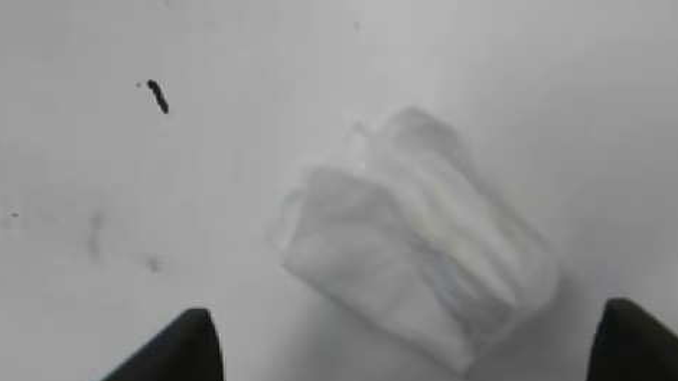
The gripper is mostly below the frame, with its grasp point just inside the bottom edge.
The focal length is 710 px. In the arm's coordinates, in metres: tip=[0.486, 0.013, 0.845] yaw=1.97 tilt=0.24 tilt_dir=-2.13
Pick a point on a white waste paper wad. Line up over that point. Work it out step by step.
White waste paper wad: pixel (393, 227)
Spot straight below the gripper: (434, 267)
Offset right in the picture: about -0.011 m
Offset up in the picture: about 0.010 m
Picture right, in the arm's axes = (cos(yaw), sin(yaw)) = (cos(1.97), sin(1.97)) = (-0.389, 0.921)
Picture up, in the arm's axes = (-sin(yaw), cos(yaw)) = (-0.921, -0.389)
Move = offset right * picture right + offset up * picture up = -0.011 * (-0.389, 0.921) + 0.010 * (-0.921, -0.389) = (-0.005, -0.014) m
Target = tip + move = (0.486, 0.013) + (-0.005, -0.014) = (0.481, -0.001) m
Length of the move = sqrt((-0.005)^2 + (-0.014)^2) = 0.015 m
Lined up before moving (within 0.02 m)? 0.015 < 0.02, so yes
